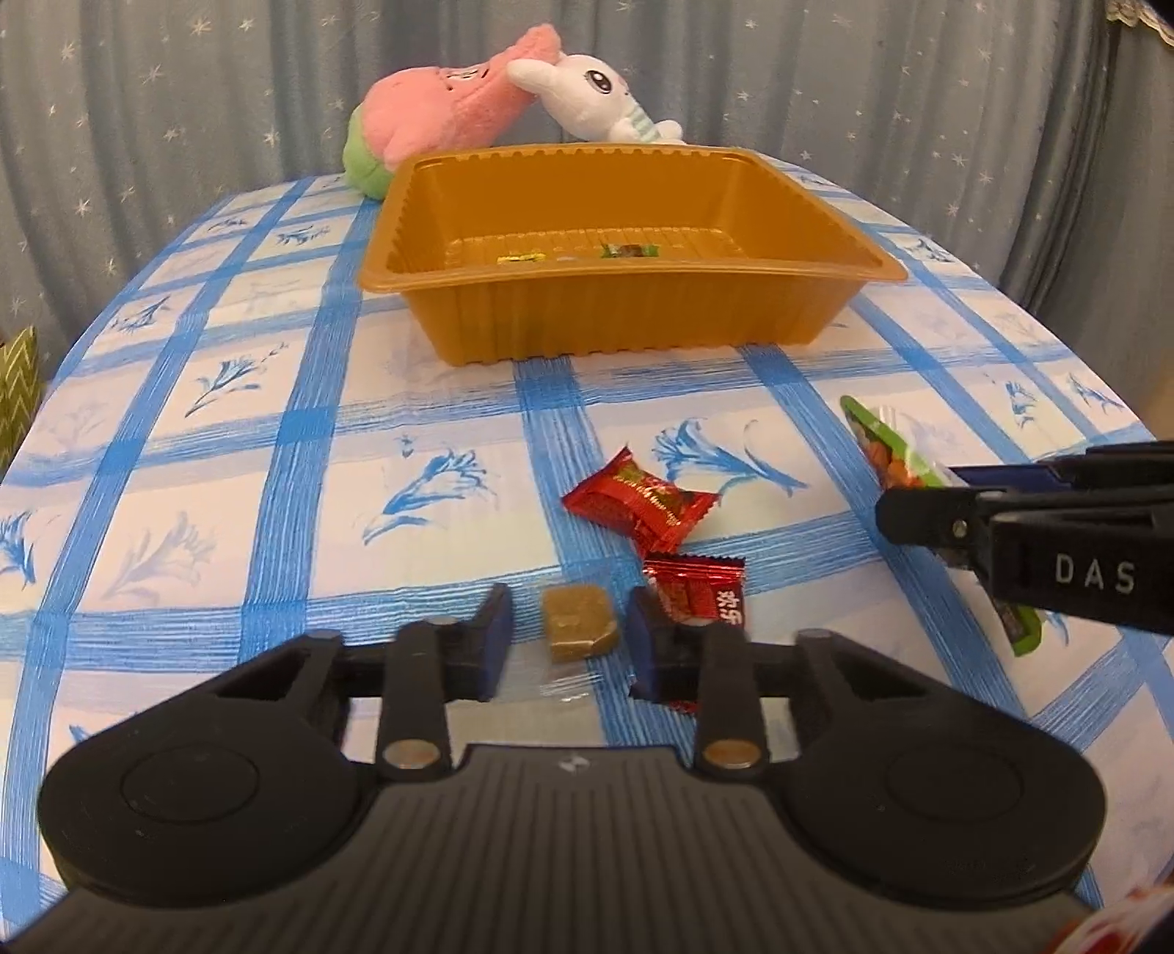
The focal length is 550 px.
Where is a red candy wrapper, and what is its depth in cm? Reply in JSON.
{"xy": [625, 498], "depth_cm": 18.4}
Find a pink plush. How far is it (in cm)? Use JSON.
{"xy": [425, 107], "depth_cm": 40.2}
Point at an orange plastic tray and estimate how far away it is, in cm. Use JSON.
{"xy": [756, 263], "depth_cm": 22.7}
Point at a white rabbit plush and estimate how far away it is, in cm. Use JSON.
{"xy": [580, 91], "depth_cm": 40.8}
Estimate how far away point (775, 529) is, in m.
0.197
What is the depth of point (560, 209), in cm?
37.2
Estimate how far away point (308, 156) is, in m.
0.609
